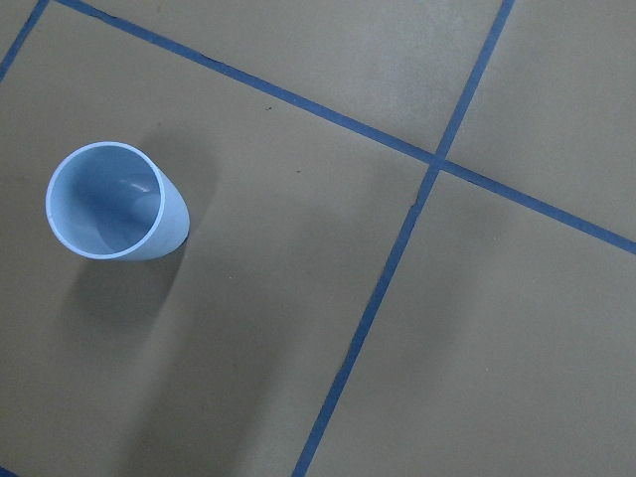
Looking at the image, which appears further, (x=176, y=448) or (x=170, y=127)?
(x=170, y=127)

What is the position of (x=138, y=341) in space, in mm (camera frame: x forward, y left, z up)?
(390, 153, -89)

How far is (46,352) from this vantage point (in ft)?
1.277

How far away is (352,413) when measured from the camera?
0.383 metres

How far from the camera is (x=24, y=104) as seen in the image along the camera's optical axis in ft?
1.368

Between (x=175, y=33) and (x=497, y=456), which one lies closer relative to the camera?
(x=497, y=456)

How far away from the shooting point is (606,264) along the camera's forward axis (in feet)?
1.306

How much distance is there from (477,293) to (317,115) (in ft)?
0.692

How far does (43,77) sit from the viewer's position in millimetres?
421

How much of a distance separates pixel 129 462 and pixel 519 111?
1.485ft

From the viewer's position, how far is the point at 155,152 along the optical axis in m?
0.411

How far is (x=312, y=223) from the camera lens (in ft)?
1.323

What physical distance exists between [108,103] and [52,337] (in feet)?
0.693

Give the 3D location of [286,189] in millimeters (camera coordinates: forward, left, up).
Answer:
(407, 29, 42)

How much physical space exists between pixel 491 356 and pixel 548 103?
0.762ft

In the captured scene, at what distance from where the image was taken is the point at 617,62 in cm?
42.2

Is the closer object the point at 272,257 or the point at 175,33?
the point at 272,257

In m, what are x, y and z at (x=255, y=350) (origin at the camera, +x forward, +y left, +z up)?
(0.389, 0.054, -0.096)

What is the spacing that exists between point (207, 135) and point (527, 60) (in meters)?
0.301

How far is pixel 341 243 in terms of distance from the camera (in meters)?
0.401

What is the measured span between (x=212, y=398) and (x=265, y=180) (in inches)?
7.56
